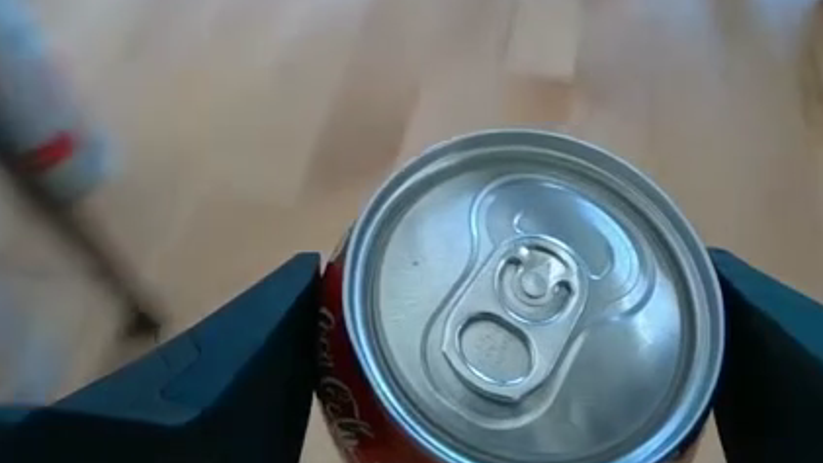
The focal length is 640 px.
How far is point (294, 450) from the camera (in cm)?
8.7
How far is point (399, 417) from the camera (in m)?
0.080
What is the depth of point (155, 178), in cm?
34.5
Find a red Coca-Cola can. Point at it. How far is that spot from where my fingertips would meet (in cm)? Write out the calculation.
Where the fingertips would meet: pixel (484, 281), depth ≈ 11.0 cm
Red Coca-Cola can: pixel (522, 325), depth ≈ 8.5 cm
Forward = object depth - fingertip depth = 8.5 - 11.0 = -2.5 cm
Right of the fingertips ≈ 0.3 cm
Down from the fingertips ≈ 0.2 cm
Total distance = √(forward² + right² + down²) = √((-2.5)² + 0.3² + 0.2²) = 2.5 cm
